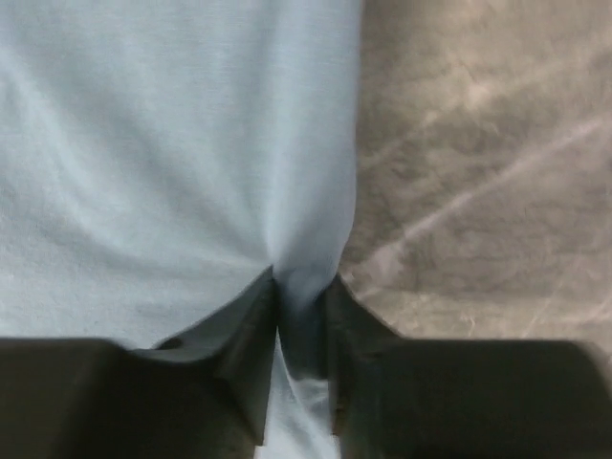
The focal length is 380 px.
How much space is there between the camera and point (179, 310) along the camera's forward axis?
6.76 inches

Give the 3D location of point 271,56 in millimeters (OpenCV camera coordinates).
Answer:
(-13, -53, 117)

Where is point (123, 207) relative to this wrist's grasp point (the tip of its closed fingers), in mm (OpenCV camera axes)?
(-72, -26, 3)

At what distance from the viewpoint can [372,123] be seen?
0.12 m

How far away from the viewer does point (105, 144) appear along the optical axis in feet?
0.47

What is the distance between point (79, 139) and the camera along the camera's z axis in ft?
0.47

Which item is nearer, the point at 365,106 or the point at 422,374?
the point at 422,374

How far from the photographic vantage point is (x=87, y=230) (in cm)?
16.1

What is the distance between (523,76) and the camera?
10.9 cm

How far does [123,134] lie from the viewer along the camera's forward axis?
139 mm

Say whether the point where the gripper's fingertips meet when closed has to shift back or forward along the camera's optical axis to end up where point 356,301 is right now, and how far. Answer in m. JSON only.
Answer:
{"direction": "back", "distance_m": 0.046}

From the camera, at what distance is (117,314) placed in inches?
7.08

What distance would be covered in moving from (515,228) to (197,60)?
0.12m

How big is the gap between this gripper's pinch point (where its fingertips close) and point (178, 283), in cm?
5.6

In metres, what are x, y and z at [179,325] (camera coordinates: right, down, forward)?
(-0.063, 0.046, 0.176)

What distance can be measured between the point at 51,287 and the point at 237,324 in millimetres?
146

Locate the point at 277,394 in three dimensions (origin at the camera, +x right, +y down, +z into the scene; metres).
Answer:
(-0.016, 0.075, 0.167)

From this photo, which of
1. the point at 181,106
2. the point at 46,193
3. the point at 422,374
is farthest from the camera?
the point at 46,193

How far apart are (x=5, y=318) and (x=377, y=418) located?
9.17 inches

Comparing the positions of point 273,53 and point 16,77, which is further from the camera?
point 16,77

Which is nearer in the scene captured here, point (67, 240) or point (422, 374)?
point (422, 374)

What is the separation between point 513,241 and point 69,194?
17.5 cm

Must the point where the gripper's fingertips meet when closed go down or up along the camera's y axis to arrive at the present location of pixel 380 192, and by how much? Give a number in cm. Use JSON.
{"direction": "up", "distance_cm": 3.1}

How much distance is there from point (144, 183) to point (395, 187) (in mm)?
95

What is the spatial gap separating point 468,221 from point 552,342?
10.3cm

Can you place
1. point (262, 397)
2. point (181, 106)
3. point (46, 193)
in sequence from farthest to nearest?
1. point (46, 193)
2. point (181, 106)
3. point (262, 397)

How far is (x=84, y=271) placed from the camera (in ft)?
0.56
